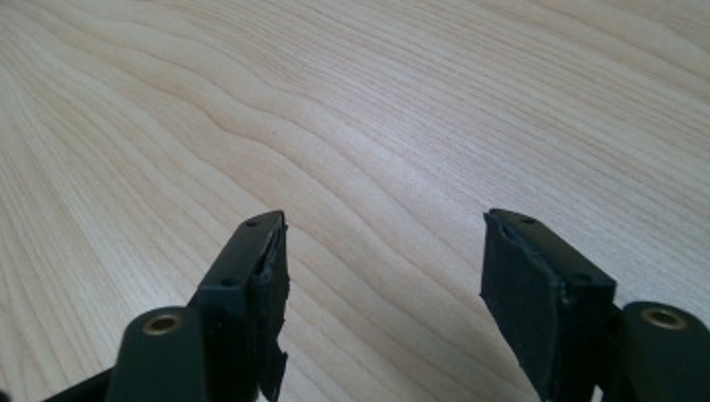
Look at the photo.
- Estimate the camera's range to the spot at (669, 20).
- 15.6 cm from the camera.
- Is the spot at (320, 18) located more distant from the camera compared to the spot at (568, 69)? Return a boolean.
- True
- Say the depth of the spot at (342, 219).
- I'd say 14.7 cm.
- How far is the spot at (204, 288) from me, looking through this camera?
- Its depth is about 6.7 cm.
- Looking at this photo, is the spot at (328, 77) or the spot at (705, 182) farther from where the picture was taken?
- The more distant is the spot at (328, 77).
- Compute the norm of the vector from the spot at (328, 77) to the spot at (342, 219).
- Close to 6.6 cm.
